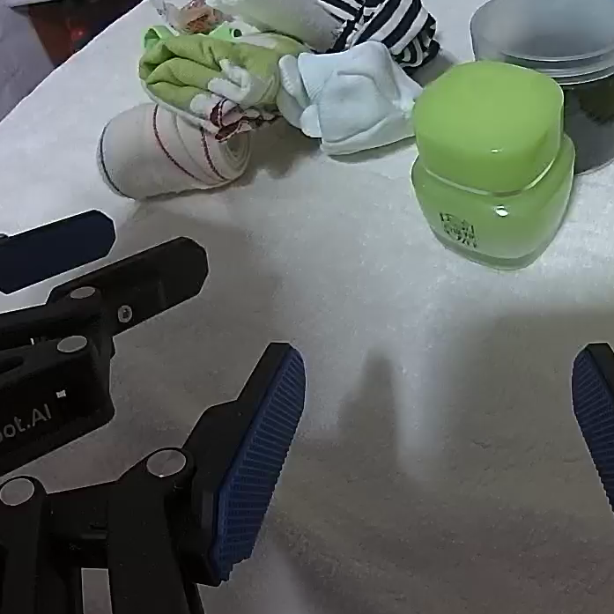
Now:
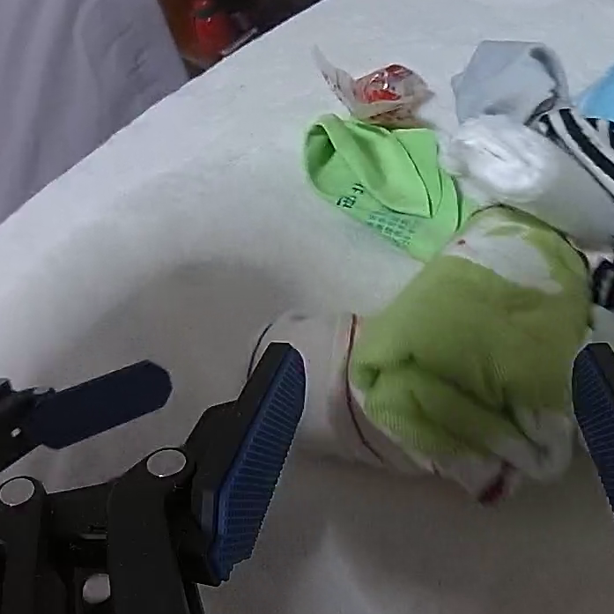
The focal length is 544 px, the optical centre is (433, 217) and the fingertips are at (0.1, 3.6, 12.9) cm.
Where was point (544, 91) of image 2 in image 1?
out of view
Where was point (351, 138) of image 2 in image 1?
[173, 40]
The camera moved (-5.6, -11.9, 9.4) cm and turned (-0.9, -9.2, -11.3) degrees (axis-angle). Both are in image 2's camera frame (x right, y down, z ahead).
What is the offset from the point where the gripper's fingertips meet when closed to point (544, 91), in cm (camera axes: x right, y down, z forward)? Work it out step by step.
Match in image 1: out of view, so can't triangulate
Depth ≈ 24.2 cm
Right of the camera ≈ 5.1 cm
Down from the camera ≈ -5.8 cm
From the fingertips = (right, down, depth) - fingertips = (5.1, -5.8, 24.2) - (0.1, 3.6, 12.9) = (5.0, -9.4, 11.3) cm
Between the fingers? no
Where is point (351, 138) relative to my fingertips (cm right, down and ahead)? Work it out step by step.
Match in image 1: (173, 40)
Lens distortion: too large to triangulate
Depth ≈ 25.2 cm
Right of the camera = (x - centre x) * depth / focal length = (351 - 433) * 25.2 / 544 = -3.8 cm
Down from the camera = (y - centre y) * depth / focal length = (138 - 217) * 25.2 / 544 = -3.7 cm
From the fingertips = (right, down, depth) - fingertips = (-3.8, -3.7, 25.2) - (0.1, 3.6, 12.9) = (-3.9, -7.3, 12.3) cm
Between the fingers? no
